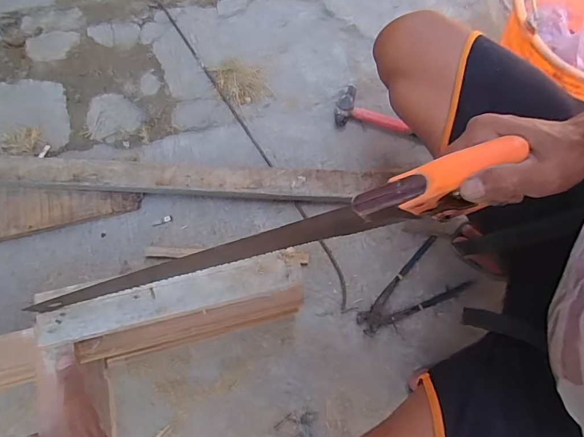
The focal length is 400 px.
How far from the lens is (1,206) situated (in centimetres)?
69.5

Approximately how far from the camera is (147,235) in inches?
28.70

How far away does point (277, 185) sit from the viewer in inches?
28.93

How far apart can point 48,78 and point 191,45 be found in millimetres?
310

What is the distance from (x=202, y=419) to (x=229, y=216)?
0.338 m

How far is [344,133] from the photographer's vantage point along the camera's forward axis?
2.691 feet

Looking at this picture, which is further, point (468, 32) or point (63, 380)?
point (468, 32)

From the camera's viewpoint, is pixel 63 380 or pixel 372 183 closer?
pixel 63 380

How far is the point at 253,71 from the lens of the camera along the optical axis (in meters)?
0.841

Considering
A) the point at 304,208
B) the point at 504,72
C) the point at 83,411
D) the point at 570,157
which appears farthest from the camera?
the point at 304,208

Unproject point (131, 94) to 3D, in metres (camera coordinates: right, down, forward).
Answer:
(-0.341, -0.263, 0.809)

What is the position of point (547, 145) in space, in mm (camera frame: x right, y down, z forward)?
(201, -59, 324)

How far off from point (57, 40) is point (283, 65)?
0.494 m

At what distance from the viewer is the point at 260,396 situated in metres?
0.669

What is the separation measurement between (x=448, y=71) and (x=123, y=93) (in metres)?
0.629

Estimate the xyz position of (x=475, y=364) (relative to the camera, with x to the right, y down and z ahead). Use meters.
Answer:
(0.200, 0.159, 0.460)

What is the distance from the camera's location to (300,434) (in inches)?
25.97

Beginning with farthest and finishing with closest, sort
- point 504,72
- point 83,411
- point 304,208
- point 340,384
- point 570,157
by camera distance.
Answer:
1. point 304,208
2. point 340,384
3. point 504,72
4. point 83,411
5. point 570,157

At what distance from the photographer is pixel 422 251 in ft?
2.459

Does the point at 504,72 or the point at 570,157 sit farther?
the point at 504,72

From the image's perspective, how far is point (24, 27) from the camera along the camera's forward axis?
82.5 cm

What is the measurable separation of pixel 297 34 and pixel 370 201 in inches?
26.39

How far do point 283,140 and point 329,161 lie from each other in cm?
10.4
